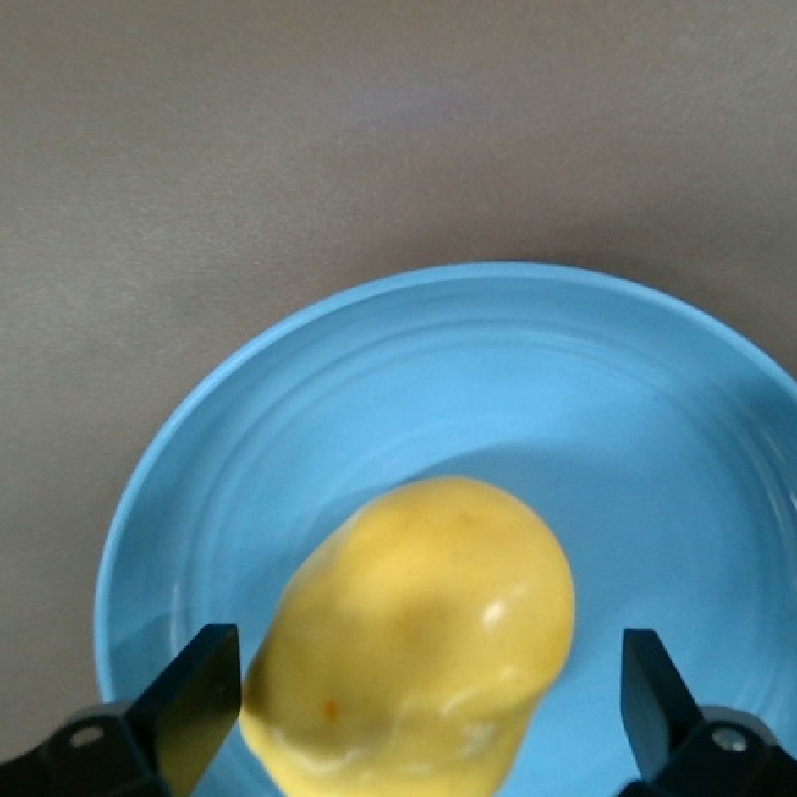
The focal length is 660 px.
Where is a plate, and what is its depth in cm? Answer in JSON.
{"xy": [611, 420], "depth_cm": 17.6}
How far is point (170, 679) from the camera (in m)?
0.124
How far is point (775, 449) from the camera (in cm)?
17.0
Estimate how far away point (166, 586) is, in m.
0.173
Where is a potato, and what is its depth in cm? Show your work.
Pixel: (417, 640)
Endpoints: (286, 591), (531, 718)
Span in pixels = √((531 − 286)² + (718 − 591)²) = 276 px
Real span ≈ 6.3 cm
Depth = focal length × real span ÷ span in pixels = 660 × 6.3 ÷ 276 = 15.1 cm
